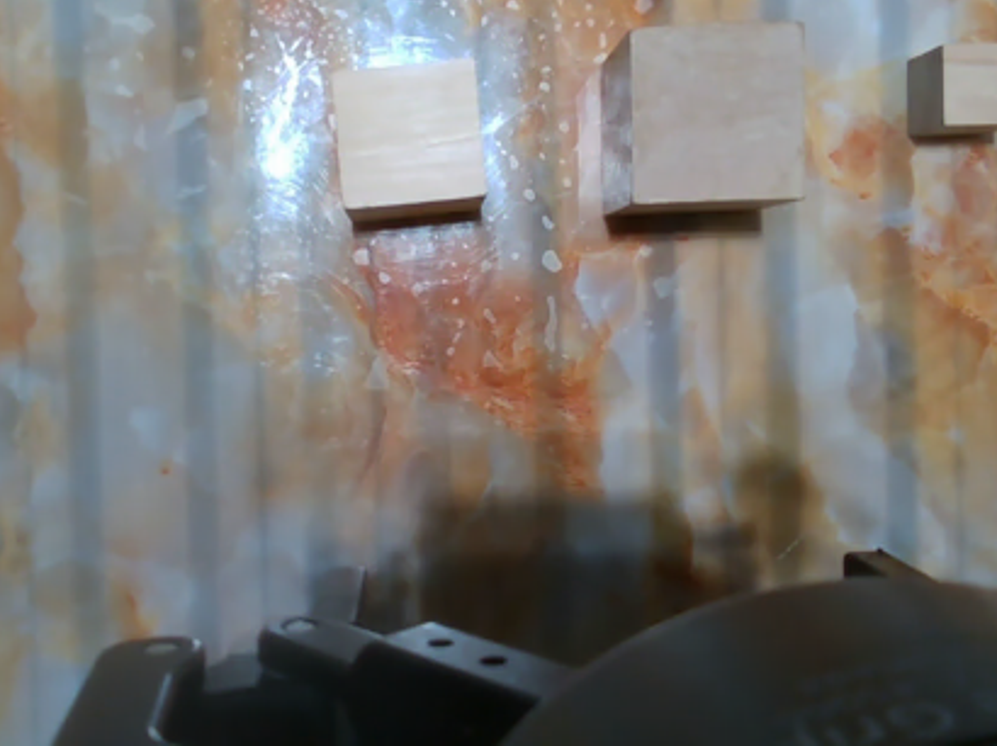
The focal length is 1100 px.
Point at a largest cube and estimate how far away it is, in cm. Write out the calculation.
Pixel: (701, 137)
Opposite edges: (698, 25), (703, 210)
Size in pixels = sqrt((703 - 698)**2 + (210 - 25)**2) = 185 px
Real size ~ 6.1 cm
Distance = focal length * real size / size in pixels = 1100 * 6.1 / 185 = 36.3 cm
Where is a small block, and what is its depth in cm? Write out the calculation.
Pixel: (409, 122)
Opposite edges: (338, 148), (481, 136)
Size in pixels = sqrt((481 - 338)**2 + (148 - 136)**2) = 144 px
Real size ~ 4.9 cm
Distance = focal length * real size / size in pixels = 1100 * 4.9 / 144 = 37.4 cm
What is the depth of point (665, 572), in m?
0.429
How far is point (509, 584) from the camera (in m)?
0.429
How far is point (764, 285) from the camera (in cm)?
42.7
